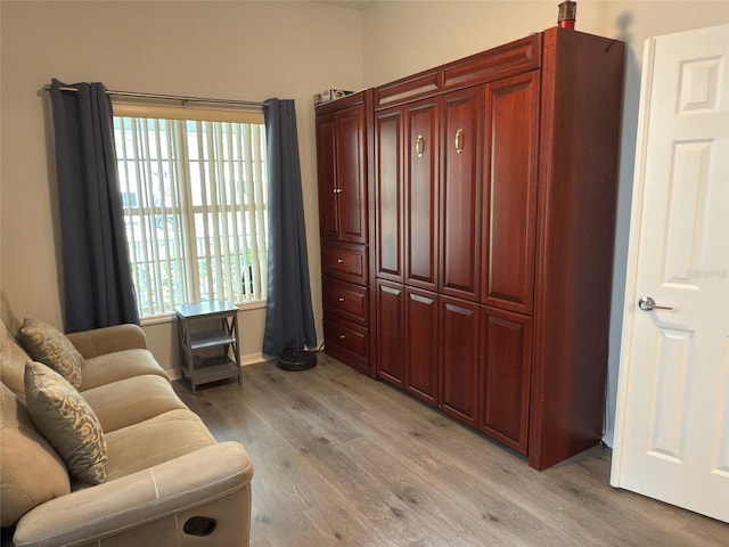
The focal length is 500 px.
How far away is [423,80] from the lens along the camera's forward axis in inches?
113

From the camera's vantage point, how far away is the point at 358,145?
11.5 feet

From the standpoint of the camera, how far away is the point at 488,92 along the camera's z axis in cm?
247

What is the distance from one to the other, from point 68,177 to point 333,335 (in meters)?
2.21

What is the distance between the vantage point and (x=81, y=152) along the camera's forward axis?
10.4 feet

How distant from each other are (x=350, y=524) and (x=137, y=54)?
10.5ft

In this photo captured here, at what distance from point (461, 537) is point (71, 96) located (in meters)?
3.31

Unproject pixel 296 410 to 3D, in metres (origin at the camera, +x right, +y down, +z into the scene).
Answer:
(-0.44, 0.89, 3.22)

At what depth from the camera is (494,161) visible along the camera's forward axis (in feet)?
8.13

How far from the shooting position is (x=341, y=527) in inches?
82.4

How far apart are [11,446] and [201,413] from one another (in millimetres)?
1868

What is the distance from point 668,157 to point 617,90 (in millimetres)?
567

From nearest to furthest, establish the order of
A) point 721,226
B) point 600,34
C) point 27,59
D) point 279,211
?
point 721,226 < point 600,34 < point 27,59 < point 279,211

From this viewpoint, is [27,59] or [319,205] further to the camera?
[319,205]

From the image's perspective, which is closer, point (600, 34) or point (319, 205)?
point (600, 34)

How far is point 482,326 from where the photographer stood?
106 inches

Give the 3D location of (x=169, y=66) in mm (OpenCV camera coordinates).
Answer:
(-1361, -1440, 3473)

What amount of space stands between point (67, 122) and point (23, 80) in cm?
34

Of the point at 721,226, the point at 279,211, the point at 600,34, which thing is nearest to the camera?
the point at 721,226

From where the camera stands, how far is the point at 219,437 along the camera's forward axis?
114 inches

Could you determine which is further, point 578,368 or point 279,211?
point 279,211

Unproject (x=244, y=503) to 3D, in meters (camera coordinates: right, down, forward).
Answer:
(-0.39, 0.74, 1.60)

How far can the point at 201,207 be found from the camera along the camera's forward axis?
3744 millimetres
